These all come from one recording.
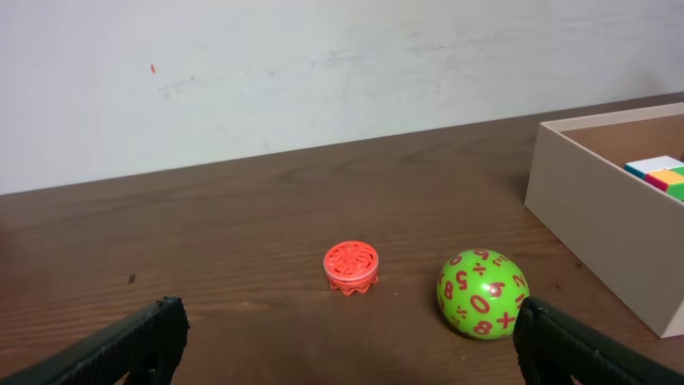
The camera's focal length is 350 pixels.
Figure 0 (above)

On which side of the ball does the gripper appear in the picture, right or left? left
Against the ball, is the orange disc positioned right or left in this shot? left
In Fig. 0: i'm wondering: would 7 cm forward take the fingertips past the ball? no
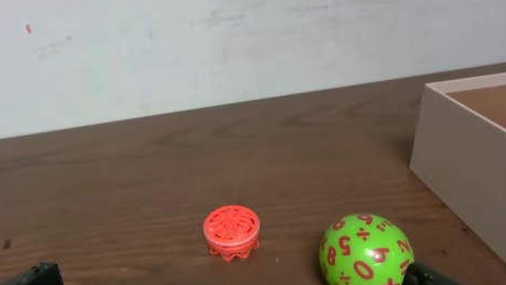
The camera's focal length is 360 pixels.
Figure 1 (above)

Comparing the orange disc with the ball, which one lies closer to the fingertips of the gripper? ball
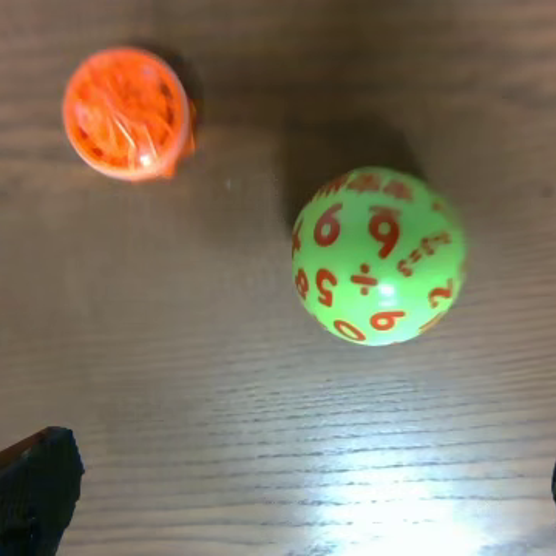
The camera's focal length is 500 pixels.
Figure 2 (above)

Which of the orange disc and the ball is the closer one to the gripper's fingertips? ball
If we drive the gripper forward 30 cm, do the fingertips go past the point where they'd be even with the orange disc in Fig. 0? yes
